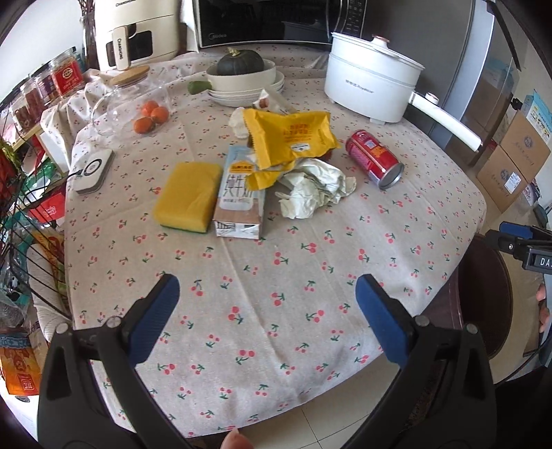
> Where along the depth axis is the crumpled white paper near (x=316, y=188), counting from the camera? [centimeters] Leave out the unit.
25
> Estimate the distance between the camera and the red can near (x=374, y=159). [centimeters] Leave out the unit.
25
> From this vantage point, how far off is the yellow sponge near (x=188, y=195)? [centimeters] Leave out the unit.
22
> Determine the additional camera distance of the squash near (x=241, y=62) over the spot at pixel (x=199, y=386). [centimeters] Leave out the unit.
20
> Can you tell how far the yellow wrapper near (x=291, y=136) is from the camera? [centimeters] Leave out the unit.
24
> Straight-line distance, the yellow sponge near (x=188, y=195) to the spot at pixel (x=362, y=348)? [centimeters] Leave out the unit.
25
